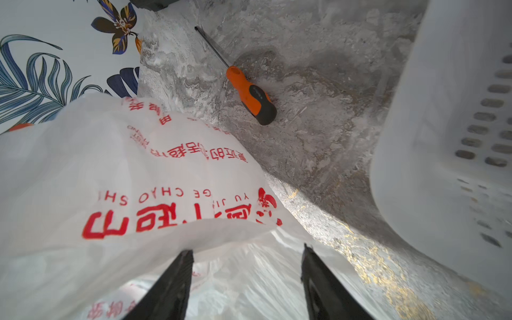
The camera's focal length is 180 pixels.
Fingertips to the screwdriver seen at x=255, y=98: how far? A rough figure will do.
From the fingertips, the distance to the screwdriver seen at x=255, y=98 comes to 18 centimeters.

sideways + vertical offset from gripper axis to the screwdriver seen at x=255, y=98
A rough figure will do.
In the gripper frame, pointing the fingers straight at the screwdriver seen at x=255, y=98 calls for a shift of 1 centimeter right and 5 centimeters up.

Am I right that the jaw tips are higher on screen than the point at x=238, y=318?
Yes.

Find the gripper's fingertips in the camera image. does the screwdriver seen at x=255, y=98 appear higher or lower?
In the camera image, the screwdriver seen at x=255, y=98 appears higher than the gripper's fingertips.

